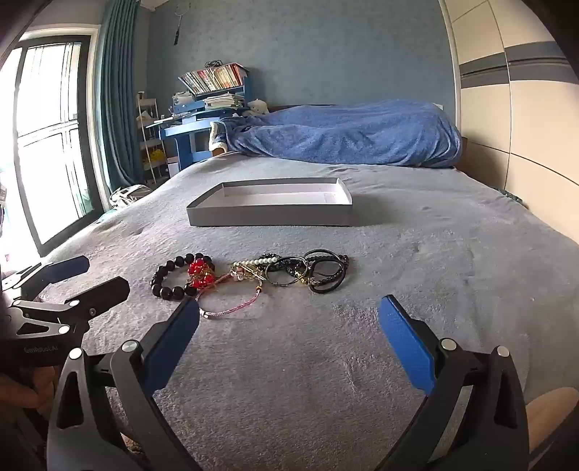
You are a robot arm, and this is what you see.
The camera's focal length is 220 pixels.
- the point at (x=193, y=258)/the point at (x=121, y=144) farther from lens: The point at (x=121, y=144)
- the point at (x=113, y=166)/the point at (x=147, y=387) farther from lens: The point at (x=113, y=166)
- the point at (x=123, y=129)/the point at (x=268, y=331) farther from lens: The point at (x=123, y=129)
- the point at (x=450, y=318) depth: 16.0 centimeters
- distance the point at (x=193, y=258) to the point at (x=147, y=387): 24.7 centimeters
